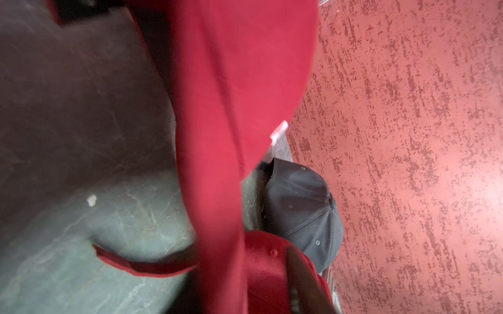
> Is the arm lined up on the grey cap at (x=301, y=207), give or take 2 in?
No
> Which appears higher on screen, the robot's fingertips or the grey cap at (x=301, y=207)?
The grey cap at (x=301, y=207) is higher in the image.
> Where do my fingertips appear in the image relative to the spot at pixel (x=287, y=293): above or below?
In the image, the fingertips are above the spot at pixel (x=287, y=293).
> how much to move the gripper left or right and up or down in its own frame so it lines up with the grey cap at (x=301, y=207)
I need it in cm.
You'd move 8.3 cm right and 10.7 cm down.
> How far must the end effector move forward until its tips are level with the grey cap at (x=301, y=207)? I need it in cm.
15.4 cm from the fingertips.
